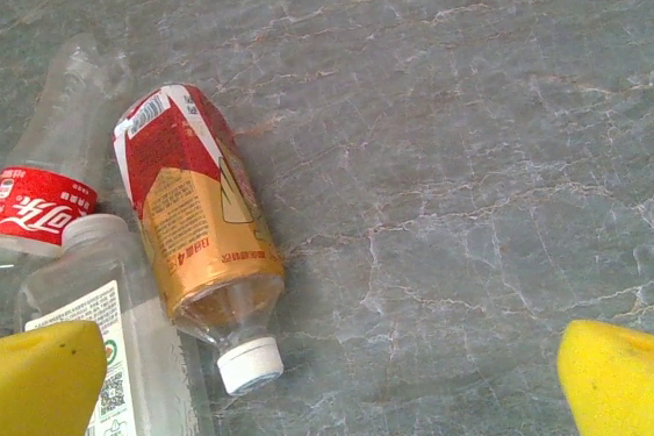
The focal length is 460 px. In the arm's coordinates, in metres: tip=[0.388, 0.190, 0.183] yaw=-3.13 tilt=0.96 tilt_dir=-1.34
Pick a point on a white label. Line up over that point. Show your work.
White label: at (112, 429)
Where the gripper would land: (426, 379)
Error right in the image ~ -0.143 m
Error up in the image ~ -0.023 m
Image right, in the arm's axes = (cos(yaw), sin(yaw)) = (cos(-3.13), sin(-3.13)) = (-1.000, -0.012)
Image up, in the arm's axes = (-sin(yaw), cos(yaw)) = (0.012, -1.000)
Move = error right * image right + error up * image up = -0.143 * (-1.000, -0.012) + (-0.023) * (0.012, -1.000) = (0.143, 0.025) m
Goal = tip + move = (0.388, 0.190) + (0.143, 0.025) = (0.531, 0.215) m
Distance to move = sqrt(0.143**2 + 0.025**2) = 0.145 m
Lined up to begin with (within 0.02 m)? 0.145 >= 0.02, so no
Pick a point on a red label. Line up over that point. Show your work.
Red label: at (31, 204)
Where the gripper would land: (426, 379)
Error right in the image ~ -0.233 m
Error up in the image ~ 0.102 m
Image right, in the arm's axes = (cos(yaw), sin(yaw)) = (cos(-3.13), sin(-3.13)) = (-1.000, -0.012)
Image up, in the arm's axes = (-sin(yaw), cos(yaw)) = (0.012, -1.000)
Move = error right * image right + error up * image up = -0.233 * (-1.000, -0.012) + 0.102 * (0.012, -1.000) = (0.234, -0.099) m
Goal = tip + move = (0.388, 0.190) + (0.234, -0.099) = (0.622, 0.091) m
Distance to move = sqrt(0.234**2 + (-0.099)**2) = 0.254 m
Lined up to begin with (within 0.02 m)? 0.254 >= 0.02, so no
